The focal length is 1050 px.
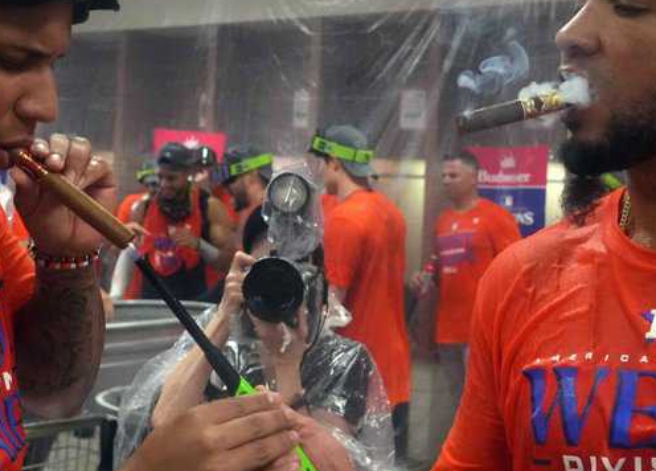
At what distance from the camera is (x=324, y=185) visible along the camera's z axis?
5.63 m

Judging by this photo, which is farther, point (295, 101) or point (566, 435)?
point (295, 101)

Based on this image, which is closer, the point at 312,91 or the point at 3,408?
the point at 3,408

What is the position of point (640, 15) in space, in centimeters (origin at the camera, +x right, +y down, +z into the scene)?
(39, -27, 128)

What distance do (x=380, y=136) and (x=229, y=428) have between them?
16.4 ft

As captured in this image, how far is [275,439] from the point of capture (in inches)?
47.7

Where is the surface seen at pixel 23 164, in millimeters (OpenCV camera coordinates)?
(-429, -100, 1491)

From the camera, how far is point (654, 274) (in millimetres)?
1294

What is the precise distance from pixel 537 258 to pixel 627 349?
0.22m

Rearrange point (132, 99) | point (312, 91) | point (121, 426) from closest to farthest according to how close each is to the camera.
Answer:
1. point (121, 426)
2. point (312, 91)
3. point (132, 99)

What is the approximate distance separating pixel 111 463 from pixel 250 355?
3.13 feet

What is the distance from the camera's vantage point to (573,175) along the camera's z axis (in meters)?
1.56

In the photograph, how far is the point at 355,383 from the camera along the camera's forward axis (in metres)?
2.63

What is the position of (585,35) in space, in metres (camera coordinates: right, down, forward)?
(0.32, -0.25, 1.31)

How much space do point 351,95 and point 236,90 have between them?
4.00 ft

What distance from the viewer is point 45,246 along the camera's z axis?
65.4 inches

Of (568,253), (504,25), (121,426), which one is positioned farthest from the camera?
(504,25)

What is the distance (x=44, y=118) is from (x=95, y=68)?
24.4 feet

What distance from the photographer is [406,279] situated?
636cm

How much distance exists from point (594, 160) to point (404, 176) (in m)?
5.02

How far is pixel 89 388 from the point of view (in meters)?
1.86

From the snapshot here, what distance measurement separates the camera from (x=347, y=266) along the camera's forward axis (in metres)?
4.86

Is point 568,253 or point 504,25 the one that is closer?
point 568,253
